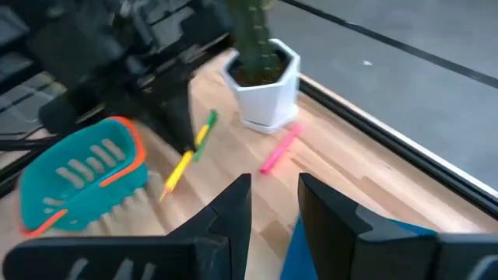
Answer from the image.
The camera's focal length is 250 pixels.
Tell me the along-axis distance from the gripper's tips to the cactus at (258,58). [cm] Roughly 35.1cm.
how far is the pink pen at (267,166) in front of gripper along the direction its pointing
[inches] Still 13.3in.
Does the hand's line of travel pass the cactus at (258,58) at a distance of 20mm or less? no
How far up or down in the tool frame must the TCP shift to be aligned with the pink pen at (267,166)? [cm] It's 16.1cm down.
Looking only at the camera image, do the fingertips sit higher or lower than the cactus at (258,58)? The fingertips are lower in the camera image.
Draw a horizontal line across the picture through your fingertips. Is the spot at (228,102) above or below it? In the picture, the spot at (228,102) is above the fingertips.
